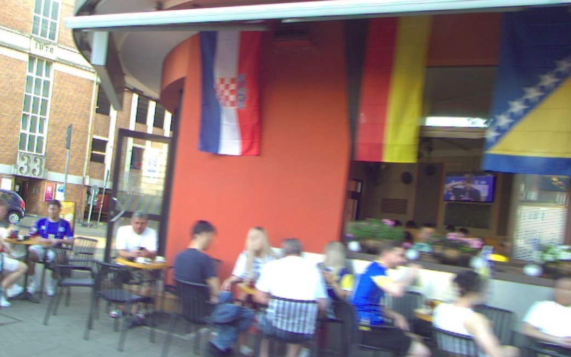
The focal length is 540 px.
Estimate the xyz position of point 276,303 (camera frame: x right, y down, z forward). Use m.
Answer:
(-0.09, 1.06, 4.69)

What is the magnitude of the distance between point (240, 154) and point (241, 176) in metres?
0.27

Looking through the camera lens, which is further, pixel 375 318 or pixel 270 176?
pixel 270 176

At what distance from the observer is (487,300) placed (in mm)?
4075

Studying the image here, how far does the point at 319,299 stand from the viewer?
4.83m

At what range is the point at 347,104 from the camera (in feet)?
20.9

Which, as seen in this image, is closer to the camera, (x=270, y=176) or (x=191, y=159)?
(x=270, y=176)

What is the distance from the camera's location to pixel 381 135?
592 centimetres

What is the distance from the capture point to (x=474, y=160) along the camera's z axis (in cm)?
1442

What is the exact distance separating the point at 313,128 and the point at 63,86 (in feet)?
85.3

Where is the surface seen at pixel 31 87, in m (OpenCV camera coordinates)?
(-13.67, -4.78, 27.68)

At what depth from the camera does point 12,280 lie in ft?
19.2

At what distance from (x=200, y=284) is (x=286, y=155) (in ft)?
7.93

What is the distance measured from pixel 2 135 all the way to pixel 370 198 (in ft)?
65.7

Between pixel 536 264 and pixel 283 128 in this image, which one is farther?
pixel 283 128

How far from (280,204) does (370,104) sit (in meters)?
1.51

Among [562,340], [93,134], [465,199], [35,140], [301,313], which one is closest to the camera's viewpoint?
[301,313]

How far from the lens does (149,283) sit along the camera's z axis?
6.17 m

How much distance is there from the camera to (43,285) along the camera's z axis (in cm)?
661

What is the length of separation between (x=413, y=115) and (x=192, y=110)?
3115 mm

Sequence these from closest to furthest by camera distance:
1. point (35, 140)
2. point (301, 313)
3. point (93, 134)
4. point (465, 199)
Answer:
point (301, 313) < point (465, 199) < point (35, 140) < point (93, 134)

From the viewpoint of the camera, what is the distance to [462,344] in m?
3.91

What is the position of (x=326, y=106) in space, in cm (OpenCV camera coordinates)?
(45, -80, 646)
